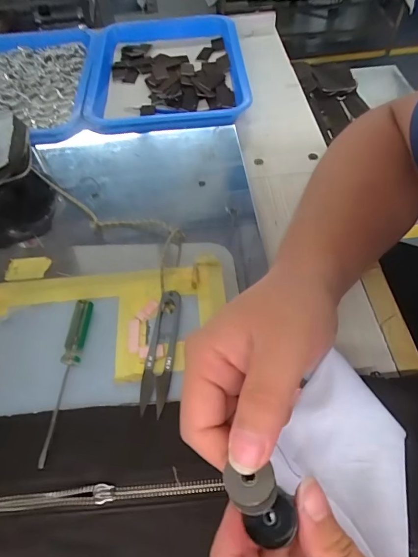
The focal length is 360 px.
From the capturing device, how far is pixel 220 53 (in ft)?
1.868

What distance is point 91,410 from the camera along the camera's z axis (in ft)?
0.868

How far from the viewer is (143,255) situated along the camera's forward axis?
0.349 m

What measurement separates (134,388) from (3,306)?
14.8 centimetres

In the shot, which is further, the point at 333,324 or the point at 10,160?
the point at 10,160

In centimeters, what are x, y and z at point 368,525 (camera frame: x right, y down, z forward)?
(9.6, 14.9, 21.4)

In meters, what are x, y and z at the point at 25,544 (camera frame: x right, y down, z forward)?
(-0.114, 0.166, 0.222)

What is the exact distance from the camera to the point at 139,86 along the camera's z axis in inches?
21.22

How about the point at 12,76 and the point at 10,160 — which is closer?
the point at 10,160

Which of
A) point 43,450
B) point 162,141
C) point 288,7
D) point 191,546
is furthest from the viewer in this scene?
point 288,7

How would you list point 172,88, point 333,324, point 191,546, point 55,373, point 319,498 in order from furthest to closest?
1. point 172,88
2. point 55,373
3. point 191,546
4. point 333,324
5. point 319,498

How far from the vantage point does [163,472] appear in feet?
0.799

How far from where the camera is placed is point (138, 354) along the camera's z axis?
293mm

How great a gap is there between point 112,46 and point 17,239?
1.244 ft

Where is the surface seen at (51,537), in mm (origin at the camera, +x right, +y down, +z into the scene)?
(-99, 163, 223)

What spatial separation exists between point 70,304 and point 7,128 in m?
0.229

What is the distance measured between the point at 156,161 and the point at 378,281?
0.912ft

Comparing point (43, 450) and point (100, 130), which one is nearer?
point (43, 450)

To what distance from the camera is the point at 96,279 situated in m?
0.337

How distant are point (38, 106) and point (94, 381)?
0.438 meters

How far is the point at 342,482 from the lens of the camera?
0.224 meters

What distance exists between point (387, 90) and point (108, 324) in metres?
0.940

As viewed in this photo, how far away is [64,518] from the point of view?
22.8 centimetres
